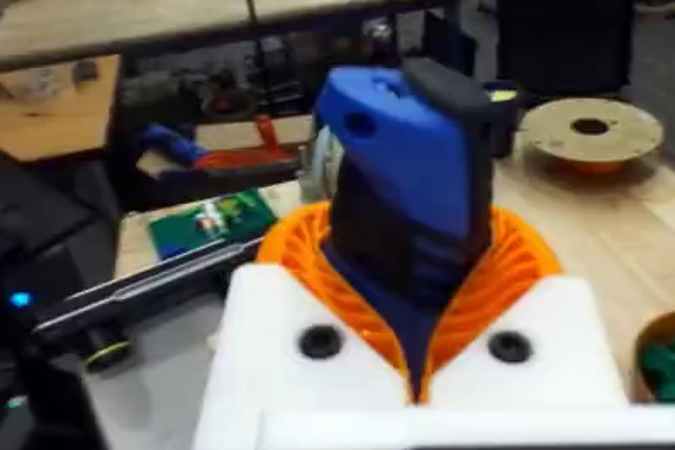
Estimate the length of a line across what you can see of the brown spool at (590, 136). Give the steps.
Real span ~ 20.2 cm
Edges: (526, 136), (662, 136)
Apparent span = 662 - 526 = 136 px
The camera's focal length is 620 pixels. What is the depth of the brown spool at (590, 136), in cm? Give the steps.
Depth = focal length * real span / apparent span = 620 * 20.2 / 136 = 92.1 cm
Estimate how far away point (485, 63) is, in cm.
351.9
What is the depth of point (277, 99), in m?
2.582
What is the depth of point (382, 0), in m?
2.226
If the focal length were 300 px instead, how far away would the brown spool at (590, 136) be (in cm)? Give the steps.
Depth = focal length * real span / apparent span = 300 * 20.2 / 136 = 44.6 cm
